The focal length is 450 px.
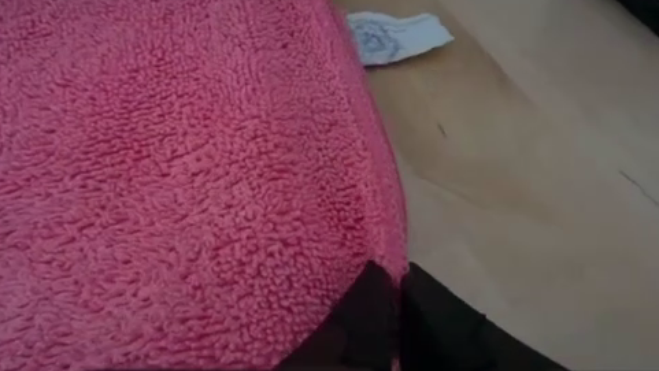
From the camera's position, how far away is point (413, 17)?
0.481 ft

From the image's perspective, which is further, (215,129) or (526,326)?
(215,129)

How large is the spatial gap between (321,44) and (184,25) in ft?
0.14

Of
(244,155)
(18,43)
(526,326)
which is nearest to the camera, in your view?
(526,326)

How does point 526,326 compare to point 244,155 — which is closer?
point 526,326

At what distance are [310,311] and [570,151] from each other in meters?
0.09

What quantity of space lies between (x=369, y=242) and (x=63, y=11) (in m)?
0.12

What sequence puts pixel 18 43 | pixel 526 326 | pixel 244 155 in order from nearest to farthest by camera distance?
pixel 526 326 < pixel 244 155 < pixel 18 43

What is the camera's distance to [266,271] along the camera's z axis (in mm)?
109

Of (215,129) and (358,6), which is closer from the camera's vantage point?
(215,129)

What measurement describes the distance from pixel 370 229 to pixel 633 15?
121 millimetres

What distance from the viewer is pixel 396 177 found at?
119 mm

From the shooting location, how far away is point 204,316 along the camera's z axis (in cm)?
10.4

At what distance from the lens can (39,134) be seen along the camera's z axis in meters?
0.13

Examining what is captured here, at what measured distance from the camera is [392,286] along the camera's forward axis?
8.9 cm

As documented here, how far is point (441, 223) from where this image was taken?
0.371ft

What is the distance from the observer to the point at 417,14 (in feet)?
0.48

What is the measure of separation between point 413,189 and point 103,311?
0.08 m

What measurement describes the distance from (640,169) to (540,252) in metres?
0.04

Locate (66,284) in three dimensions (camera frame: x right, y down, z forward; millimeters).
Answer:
(-63, 24, 110)

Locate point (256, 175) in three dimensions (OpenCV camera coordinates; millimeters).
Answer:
(-19, -2, 121)

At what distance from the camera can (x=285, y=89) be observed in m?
0.13

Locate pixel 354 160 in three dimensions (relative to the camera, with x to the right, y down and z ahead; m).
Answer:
(0.007, -0.007, 0.121)
